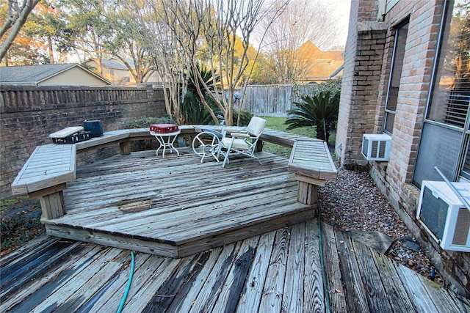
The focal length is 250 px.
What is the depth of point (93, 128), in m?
3.719
